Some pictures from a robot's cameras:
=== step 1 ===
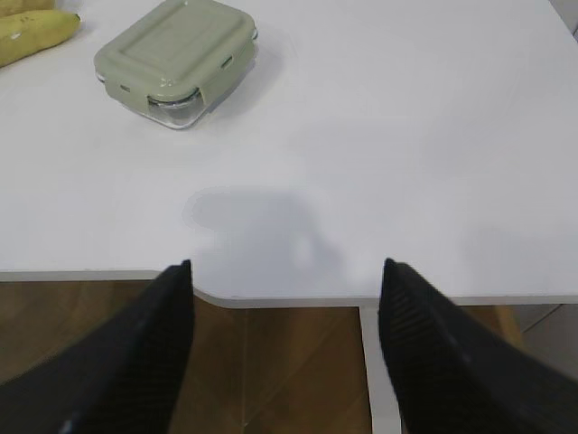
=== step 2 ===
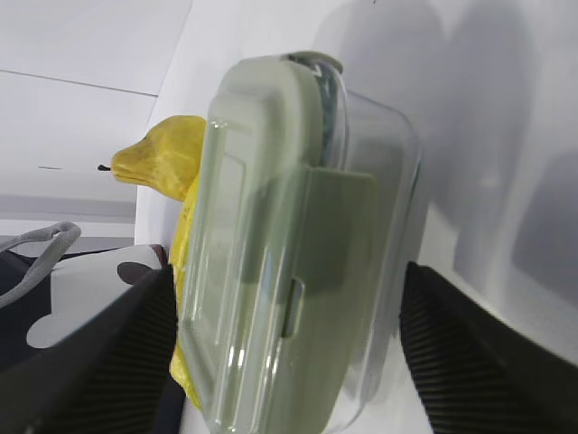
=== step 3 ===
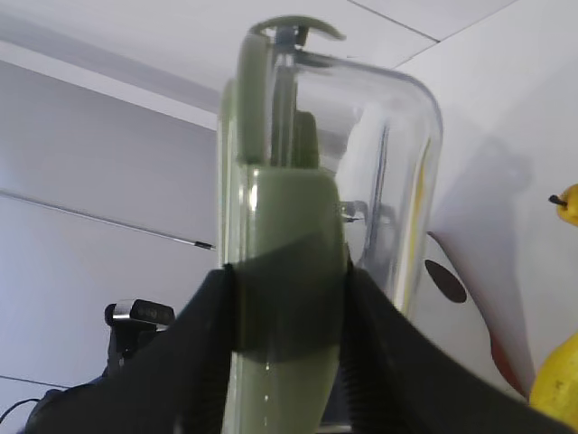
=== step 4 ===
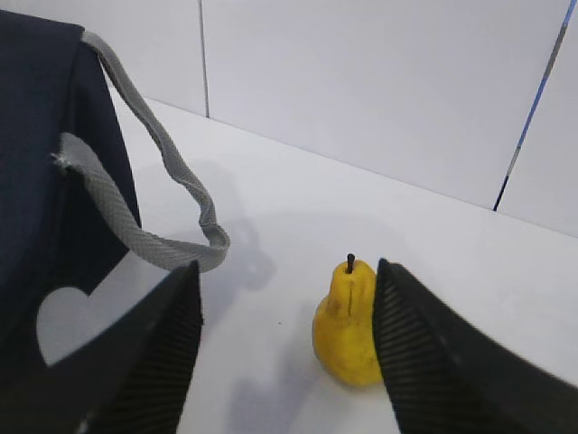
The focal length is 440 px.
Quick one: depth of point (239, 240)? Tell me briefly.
Depth: 16.9 inches.
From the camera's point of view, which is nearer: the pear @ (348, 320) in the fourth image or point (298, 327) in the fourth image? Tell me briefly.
Looks like the pear @ (348, 320) in the fourth image.
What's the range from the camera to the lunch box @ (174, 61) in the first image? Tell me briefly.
About 15.0 inches from the camera.
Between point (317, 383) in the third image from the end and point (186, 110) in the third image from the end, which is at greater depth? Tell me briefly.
Point (186, 110) in the third image from the end, by depth.
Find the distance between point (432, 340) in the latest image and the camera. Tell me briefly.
It's about 3.2 inches away.
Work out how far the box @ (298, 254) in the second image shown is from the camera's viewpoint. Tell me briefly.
Maybe 5.1 inches.
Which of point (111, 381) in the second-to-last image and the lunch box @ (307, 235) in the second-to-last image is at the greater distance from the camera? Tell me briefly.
I think the lunch box @ (307, 235) in the second-to-last image.
